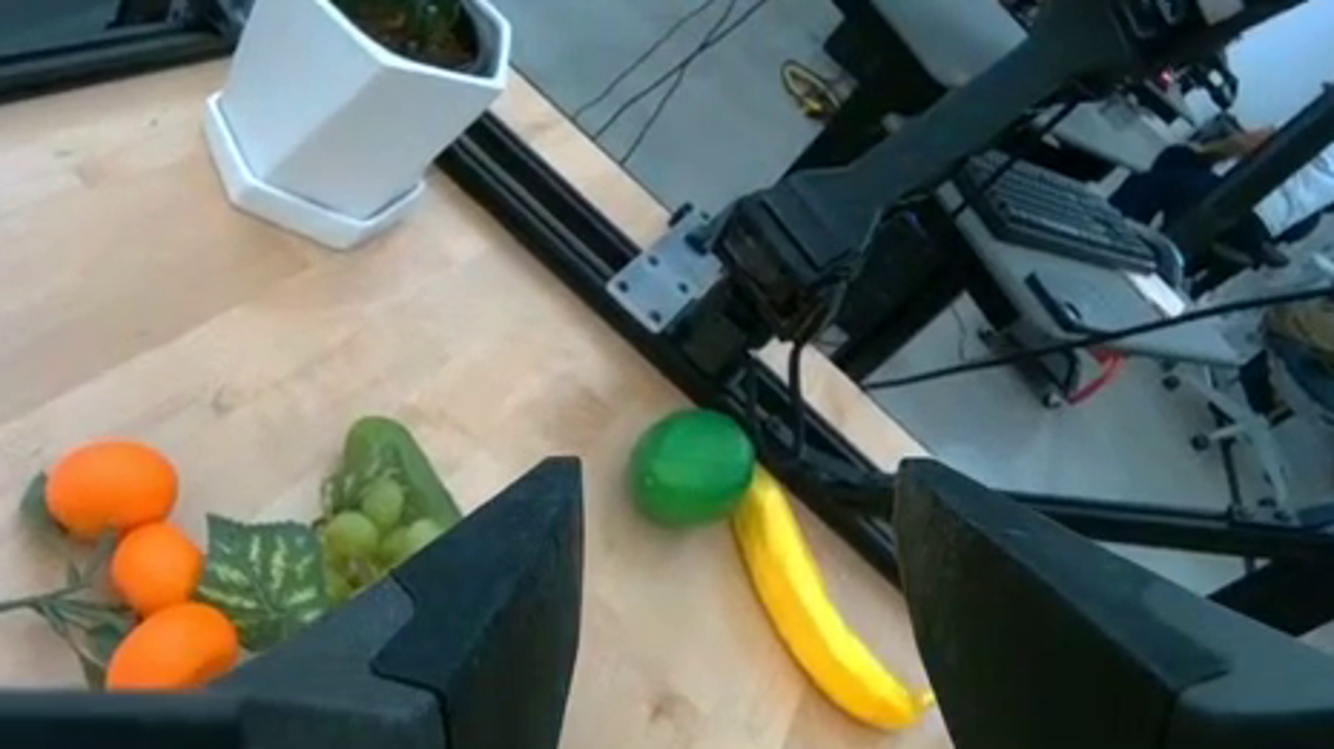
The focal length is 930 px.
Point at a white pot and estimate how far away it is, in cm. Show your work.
Position in the image: (339, 113)
Edge pixels: (243, 33), (449, 142)
Span in the image = √((449 − 243)² + (142 − 33)²) = 233 px
Physical span ≈ 11.8 cm
Depth = focal length × physical span ÷ span in the image = 930 × 11.8 ÷ 233 = 47.1 cm
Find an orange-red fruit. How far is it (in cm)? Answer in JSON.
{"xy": [179, 649], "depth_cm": 31.7}
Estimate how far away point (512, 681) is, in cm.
7.4
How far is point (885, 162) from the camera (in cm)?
59.9
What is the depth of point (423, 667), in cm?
6.1
